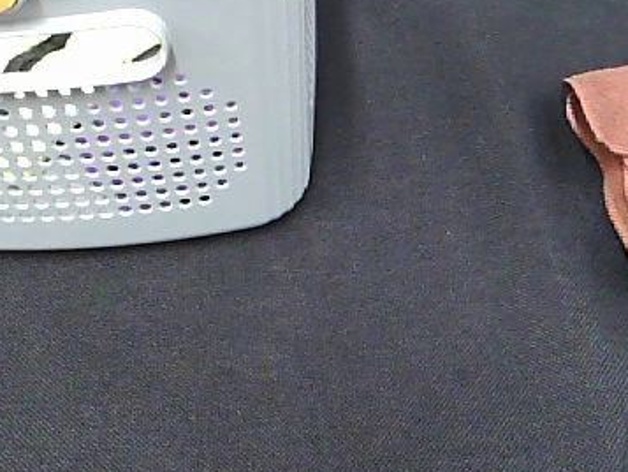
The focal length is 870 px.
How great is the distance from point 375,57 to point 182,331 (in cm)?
22.9

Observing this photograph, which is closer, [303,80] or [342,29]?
[303,80]

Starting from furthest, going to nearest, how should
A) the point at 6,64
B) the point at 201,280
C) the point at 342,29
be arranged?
the point at 342,29
the point at 201,280
the point at 6,64

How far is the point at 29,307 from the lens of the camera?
43.9 cm

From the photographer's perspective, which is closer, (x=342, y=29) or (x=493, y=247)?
(x=493, y=247)

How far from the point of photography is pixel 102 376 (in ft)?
1.346

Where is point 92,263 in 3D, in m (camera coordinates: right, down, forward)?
(-0.118, 0.014, 0.455)

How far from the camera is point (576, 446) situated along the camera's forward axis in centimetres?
38.0

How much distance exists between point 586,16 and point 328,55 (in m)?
0.167

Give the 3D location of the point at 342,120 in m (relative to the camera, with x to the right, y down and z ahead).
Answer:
(0.017, -0.068, 0.516)

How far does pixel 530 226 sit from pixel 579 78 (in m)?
0.089

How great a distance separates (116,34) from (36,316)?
0.154 meters

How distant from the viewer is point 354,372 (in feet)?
1.333

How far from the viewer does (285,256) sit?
0.452 meters

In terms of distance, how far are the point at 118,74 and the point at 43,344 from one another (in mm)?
146

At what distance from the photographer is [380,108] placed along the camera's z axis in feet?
1.710

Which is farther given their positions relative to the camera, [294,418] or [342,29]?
[342,29]

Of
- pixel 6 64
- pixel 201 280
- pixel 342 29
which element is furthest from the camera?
pixel 342 29

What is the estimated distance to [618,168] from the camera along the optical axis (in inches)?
17.95

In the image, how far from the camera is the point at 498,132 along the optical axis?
50.3 centimetres

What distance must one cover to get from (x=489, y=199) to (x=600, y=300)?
8.0 centimetres

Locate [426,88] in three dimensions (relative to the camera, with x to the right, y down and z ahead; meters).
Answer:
(0.068, -0.089, 0.530)

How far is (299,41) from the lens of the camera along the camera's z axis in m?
0.385
